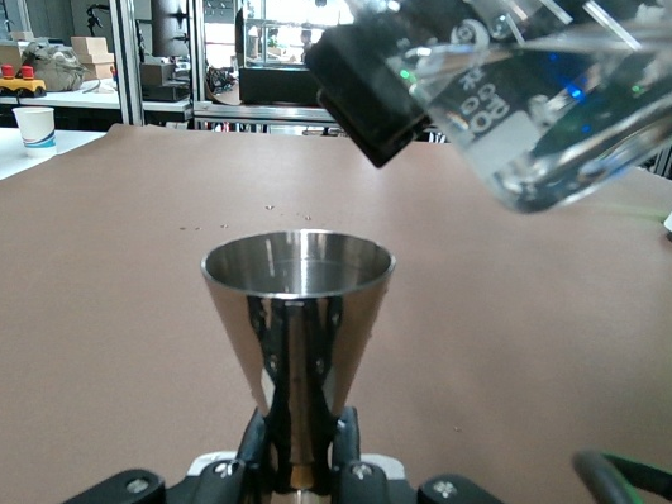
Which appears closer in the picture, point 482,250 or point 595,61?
point 595,61

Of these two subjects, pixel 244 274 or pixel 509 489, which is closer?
pixel 244 274

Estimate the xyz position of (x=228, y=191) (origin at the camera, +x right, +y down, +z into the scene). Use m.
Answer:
(-0.162, -0.090, 0.740)

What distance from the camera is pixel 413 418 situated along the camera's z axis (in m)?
0.302

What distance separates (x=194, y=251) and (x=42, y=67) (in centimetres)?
173.0

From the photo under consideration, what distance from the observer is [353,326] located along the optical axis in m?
0.106

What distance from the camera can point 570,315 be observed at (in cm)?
43.8

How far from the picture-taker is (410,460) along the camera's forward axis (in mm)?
270

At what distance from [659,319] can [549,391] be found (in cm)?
18.3

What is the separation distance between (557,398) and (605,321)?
5.60 inches

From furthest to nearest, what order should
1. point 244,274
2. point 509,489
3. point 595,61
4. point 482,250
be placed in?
point 482,250 > point 509,489 > point 595,61 > point 244,274

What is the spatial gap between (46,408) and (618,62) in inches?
13.17

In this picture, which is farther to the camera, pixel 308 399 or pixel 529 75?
pixel 529 75

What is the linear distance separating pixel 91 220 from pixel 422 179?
542mm

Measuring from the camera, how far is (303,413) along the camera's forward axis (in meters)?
0.114

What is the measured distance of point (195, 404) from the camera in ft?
0.994

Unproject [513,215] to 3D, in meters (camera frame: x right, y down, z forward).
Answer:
(0.255, -0.052, 0.707)

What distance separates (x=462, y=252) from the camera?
1.855ft

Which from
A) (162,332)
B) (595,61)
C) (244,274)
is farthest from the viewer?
(162,332)

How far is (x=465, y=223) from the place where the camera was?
664mm

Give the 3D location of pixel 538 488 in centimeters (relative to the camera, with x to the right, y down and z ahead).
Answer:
(10.8, 12.6, 25.7)

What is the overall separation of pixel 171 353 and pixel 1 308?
164mm

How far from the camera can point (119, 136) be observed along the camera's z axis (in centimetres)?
109.1
